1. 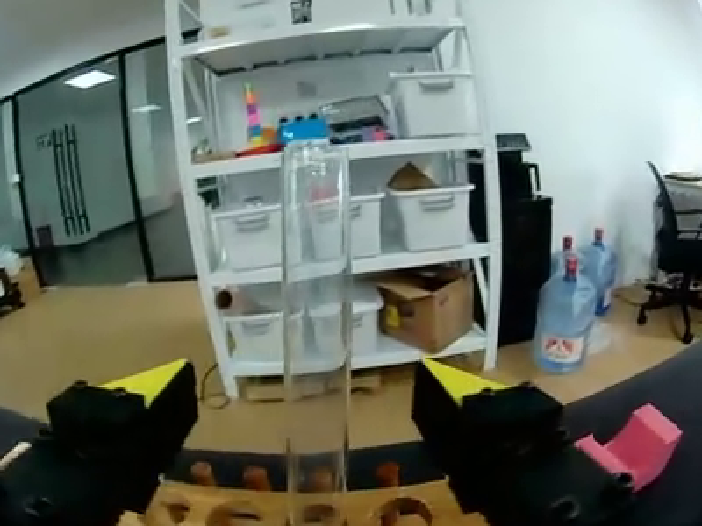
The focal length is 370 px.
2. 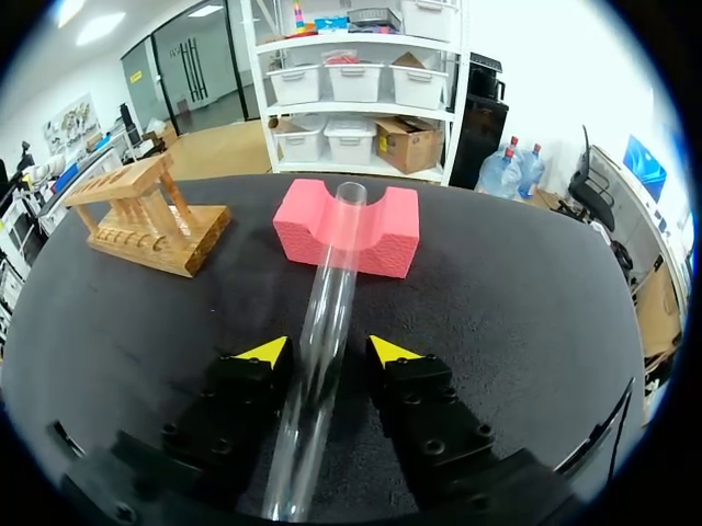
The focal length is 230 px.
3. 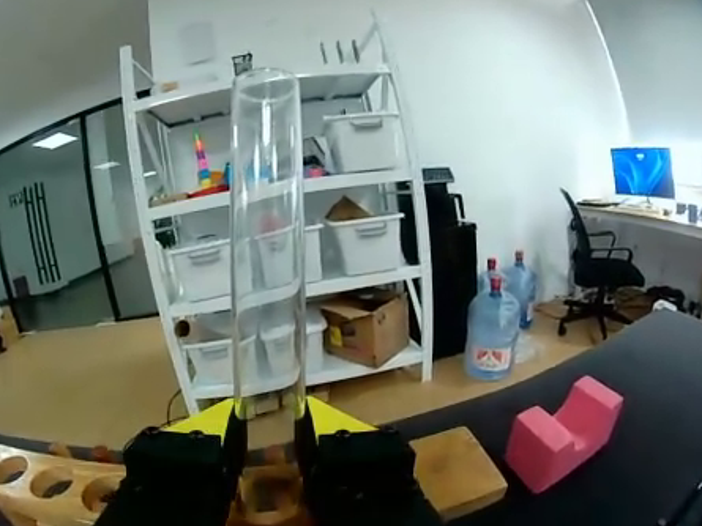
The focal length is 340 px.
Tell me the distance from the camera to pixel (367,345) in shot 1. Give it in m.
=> 1.47
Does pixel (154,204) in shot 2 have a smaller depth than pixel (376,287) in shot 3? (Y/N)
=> Y
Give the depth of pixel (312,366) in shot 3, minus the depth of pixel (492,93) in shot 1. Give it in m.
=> -0.27
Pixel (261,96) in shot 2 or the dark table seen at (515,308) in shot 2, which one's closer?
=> dark table seen at (515,308) in shot 2
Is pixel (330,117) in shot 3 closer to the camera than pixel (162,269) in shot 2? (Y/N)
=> N
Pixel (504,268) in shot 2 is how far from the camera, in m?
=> 0.14
